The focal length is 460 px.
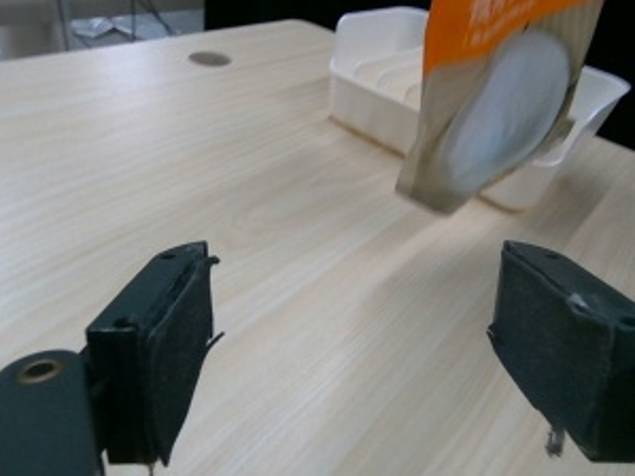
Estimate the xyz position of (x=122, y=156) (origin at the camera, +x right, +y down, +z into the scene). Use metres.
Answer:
(-0.151, -0.063, 0.356)

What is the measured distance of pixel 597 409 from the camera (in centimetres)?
6.9

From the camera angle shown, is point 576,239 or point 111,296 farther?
point 576,239

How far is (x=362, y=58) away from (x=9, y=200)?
13.07 inches

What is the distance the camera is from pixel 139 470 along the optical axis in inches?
7.21

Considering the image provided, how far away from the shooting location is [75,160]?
34.2cm

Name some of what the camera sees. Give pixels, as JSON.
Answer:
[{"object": "pouch", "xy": [493, 94]}, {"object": "tray", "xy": [368, 58]}]

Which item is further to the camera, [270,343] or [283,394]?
[270,343]

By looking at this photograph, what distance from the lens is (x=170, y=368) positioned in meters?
0.076

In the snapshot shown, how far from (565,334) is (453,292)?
0.736ft

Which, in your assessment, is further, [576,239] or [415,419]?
[576,239]

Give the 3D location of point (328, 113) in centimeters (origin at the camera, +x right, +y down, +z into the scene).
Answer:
(1.1, -12.8, 47.5)

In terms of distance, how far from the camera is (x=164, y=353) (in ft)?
0.240

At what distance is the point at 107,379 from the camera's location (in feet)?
0.223

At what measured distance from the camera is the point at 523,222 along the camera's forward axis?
0.370m

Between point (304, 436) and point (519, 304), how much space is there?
14.6cm

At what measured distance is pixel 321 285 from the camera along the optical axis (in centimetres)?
28.0

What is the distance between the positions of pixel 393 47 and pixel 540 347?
469 mm
